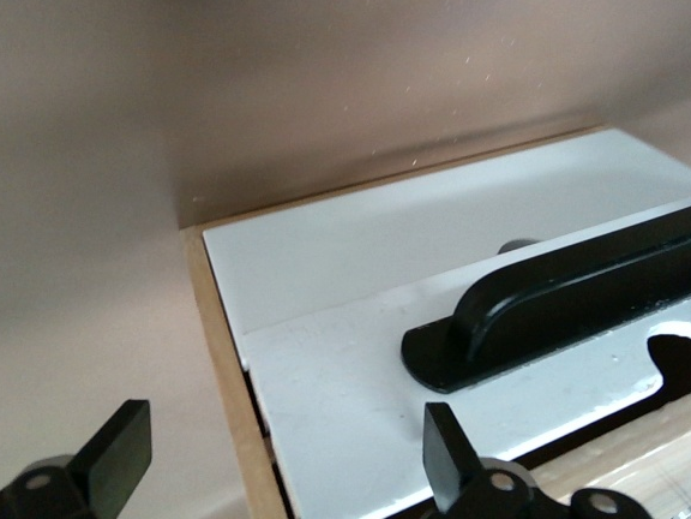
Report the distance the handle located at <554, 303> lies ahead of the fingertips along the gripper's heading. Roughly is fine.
Approximately 30 mm.
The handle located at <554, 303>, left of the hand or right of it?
Right.
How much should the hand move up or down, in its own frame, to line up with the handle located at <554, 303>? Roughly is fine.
32 mm up.
